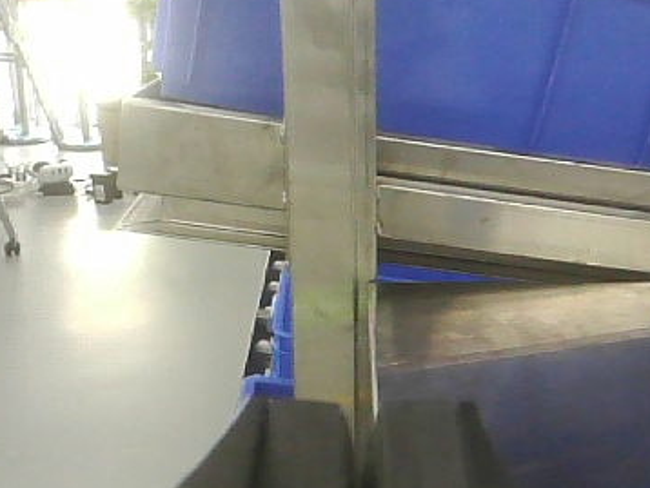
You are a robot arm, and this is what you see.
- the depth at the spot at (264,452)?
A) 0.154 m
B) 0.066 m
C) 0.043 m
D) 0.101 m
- D
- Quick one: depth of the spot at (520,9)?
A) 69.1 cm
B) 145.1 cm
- A
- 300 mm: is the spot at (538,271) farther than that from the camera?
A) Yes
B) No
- A
